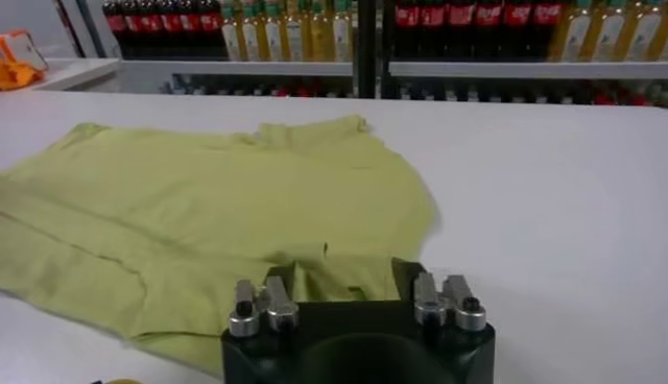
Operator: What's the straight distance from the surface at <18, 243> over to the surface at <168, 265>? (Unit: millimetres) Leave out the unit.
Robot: 163
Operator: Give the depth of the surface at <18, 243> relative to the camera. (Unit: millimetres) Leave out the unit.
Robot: 322
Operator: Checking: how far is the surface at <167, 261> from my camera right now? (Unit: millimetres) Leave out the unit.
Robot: 290
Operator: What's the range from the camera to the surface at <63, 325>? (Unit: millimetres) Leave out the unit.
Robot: 249
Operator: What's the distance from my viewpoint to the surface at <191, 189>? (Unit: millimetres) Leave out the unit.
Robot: 387
